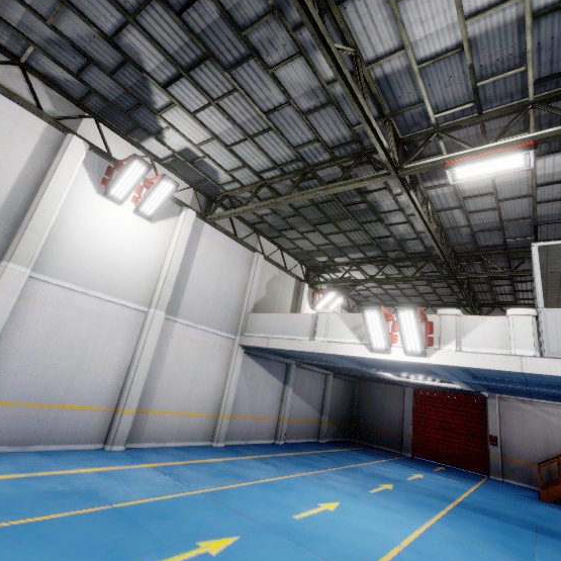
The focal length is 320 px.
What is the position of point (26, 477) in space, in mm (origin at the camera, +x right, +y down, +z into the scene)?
(-4998, 3866, 6660)

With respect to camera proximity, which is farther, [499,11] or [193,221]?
[193,221]

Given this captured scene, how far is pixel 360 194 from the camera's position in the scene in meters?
11.0

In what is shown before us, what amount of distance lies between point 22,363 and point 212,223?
294 inches

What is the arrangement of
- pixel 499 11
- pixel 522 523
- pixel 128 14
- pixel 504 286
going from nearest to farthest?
pixel 499 11
pixel 128 14
pixel 522 523
pixel 504 286

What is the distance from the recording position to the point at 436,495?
36.4 feet

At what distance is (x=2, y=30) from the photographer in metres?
7.53

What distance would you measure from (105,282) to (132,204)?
265 cm

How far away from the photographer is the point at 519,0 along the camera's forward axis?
16.7ft

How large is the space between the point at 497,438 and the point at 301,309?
12085 millimetres

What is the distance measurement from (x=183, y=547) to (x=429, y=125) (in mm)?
9888

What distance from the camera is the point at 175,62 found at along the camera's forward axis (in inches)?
292

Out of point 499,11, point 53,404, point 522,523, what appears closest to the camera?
point 499,11

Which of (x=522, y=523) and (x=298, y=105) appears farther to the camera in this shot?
(x=522, y=523)

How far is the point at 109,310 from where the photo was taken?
9793 mm

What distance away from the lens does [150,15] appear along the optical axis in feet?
21.5

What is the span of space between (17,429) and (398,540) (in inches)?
354

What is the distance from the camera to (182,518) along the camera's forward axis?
6119mm

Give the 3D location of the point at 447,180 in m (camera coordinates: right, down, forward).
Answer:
(5.11, -3.08, 9.67)

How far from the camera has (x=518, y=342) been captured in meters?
8.01

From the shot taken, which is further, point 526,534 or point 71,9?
point 526,534

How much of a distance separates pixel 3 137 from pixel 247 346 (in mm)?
9981

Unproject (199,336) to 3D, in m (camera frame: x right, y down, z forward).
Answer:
(-3.04, 2.06, 12.36)
